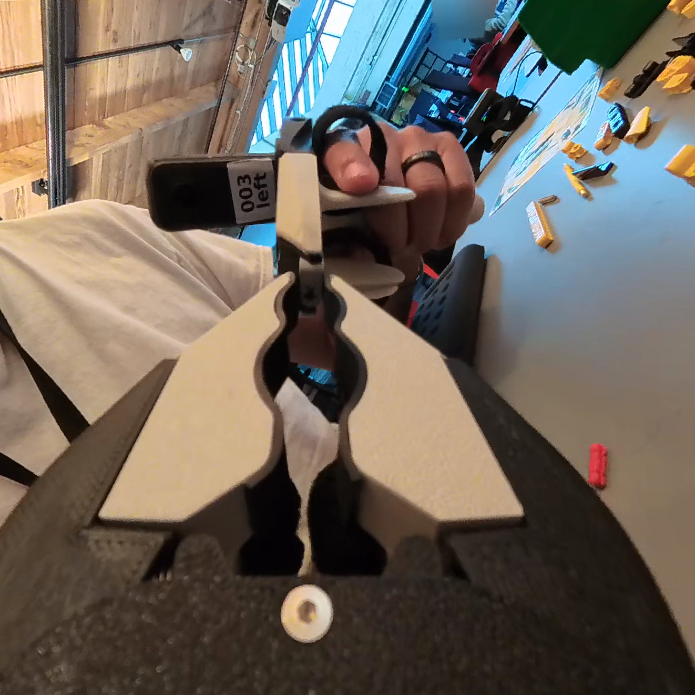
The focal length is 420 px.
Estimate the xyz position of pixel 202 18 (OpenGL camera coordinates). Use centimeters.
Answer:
(-149.2, 336.7, -401.2)

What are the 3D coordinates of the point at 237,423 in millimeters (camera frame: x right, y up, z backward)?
(-21, -14, -79)

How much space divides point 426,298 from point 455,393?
0.366m

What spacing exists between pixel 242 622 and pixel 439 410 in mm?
50

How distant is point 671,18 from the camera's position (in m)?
0.343

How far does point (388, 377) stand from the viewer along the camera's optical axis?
0.302ft

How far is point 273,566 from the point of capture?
0.264 m

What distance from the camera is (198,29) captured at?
4061 millimetres

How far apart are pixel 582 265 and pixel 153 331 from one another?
12.14 inches

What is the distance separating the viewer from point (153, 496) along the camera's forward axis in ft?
0.217

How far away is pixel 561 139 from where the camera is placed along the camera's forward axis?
1.386ft

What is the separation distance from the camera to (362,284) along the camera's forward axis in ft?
0.603

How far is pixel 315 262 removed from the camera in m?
0.137

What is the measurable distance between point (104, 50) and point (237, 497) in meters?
4.485

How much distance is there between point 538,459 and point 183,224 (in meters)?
0.244

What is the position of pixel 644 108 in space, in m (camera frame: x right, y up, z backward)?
(0.184, 0.151, -0.272)

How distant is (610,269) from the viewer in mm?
222
